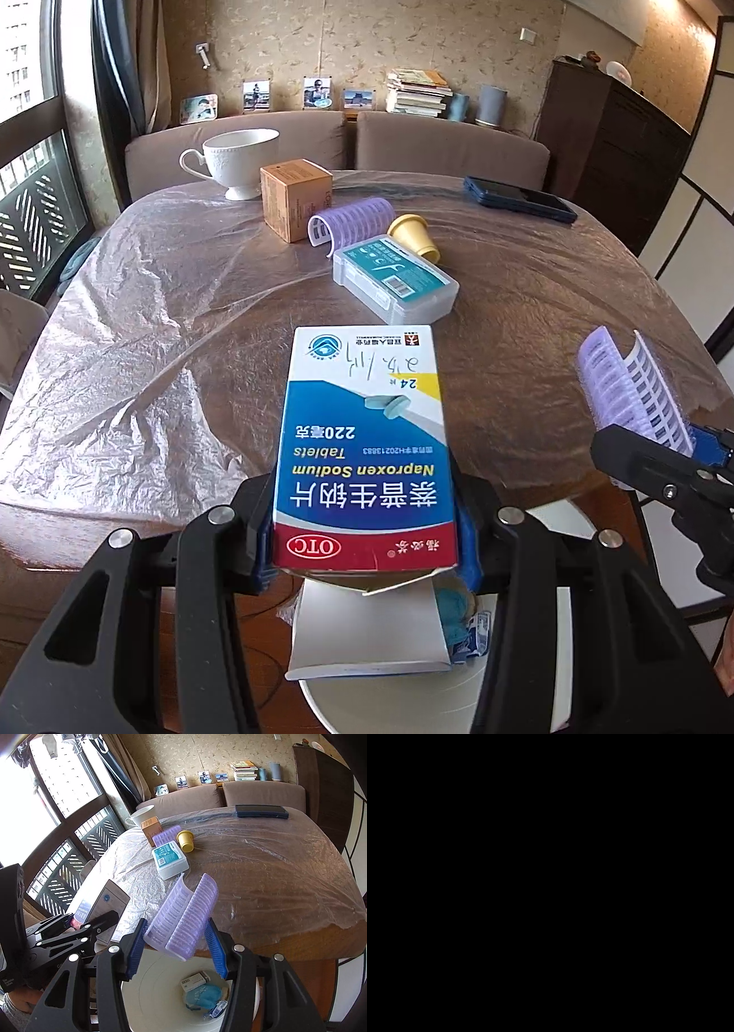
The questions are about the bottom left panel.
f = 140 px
Of the spot at (104, 784) and the purple hair roller at (183, 917), the lower depth value goes to the purple hair roller at (183, 917).
In the depth comparison of the spot at (136, 771) and the spot at (56, 869), the closer one is the spot at (56, 869).
From the purple hair roller at (183, 917) to the spot at (187, 829) it is 31.7 cm.
Judging by eye, the spot at (146, 773) is 127.3 cm from the camera.
The z-distance from the camera to the spot at (123, 798) is 128.2 cm.
The estimated depth of the spot at (187, 829) from the camera is 36.3 cm.
The z-distance from the camera to the spot at (104, 787) is 114.0 cm.
The estimated distance from the spot at (136, 771) to the spot at (104, 784) is 40.0 cm.
